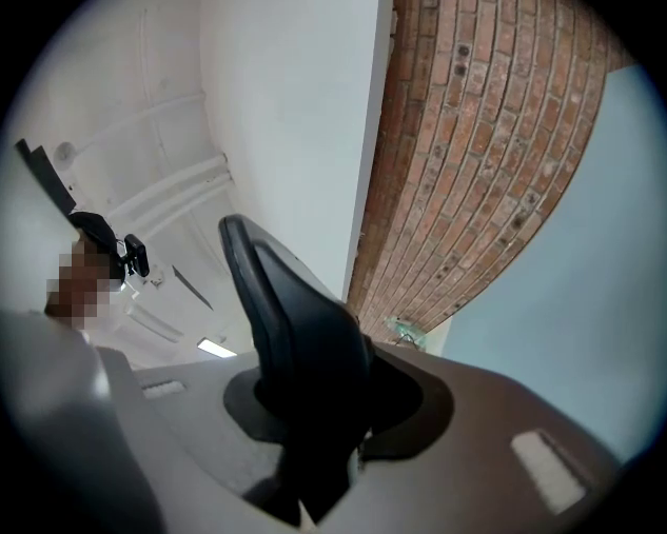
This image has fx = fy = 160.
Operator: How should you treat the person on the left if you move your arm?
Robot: Move slowly and keep clear of them
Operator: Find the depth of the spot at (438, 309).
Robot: Around 78.2 cm
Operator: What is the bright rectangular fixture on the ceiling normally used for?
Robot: Lighting the room
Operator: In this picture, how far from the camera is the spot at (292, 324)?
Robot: Around 6.9 cm
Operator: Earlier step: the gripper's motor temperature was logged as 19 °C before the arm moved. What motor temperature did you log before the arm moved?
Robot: 19 °C
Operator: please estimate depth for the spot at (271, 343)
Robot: Around 6.5 cm
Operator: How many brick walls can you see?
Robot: One
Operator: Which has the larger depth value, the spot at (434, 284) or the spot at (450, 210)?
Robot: The spot at (434, 284)
